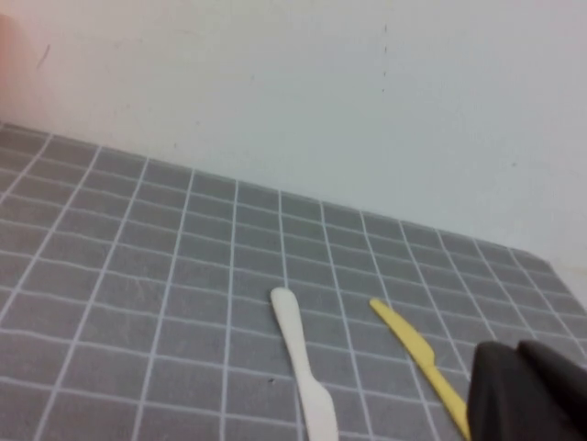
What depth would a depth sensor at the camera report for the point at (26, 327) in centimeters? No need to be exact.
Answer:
36
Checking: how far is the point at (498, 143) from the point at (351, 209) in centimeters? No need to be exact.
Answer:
17
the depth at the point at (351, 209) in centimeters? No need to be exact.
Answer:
63
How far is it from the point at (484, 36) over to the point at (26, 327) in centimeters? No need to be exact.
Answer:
46
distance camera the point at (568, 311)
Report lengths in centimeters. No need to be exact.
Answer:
59
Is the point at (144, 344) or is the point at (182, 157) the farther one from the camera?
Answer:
point at (182, 157)
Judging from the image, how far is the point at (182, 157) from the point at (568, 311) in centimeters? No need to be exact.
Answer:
44
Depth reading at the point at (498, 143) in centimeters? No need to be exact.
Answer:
60
